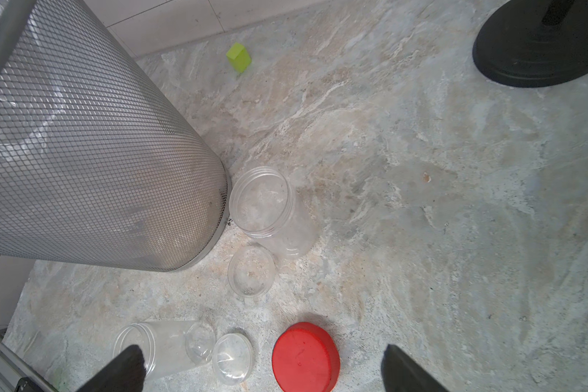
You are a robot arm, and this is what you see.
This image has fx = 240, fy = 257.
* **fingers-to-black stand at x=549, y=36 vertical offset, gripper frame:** Up: 13 cm
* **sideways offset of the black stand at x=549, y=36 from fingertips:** Right: 30 cm
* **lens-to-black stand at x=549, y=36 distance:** 25 cm
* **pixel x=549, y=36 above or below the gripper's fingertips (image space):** Above
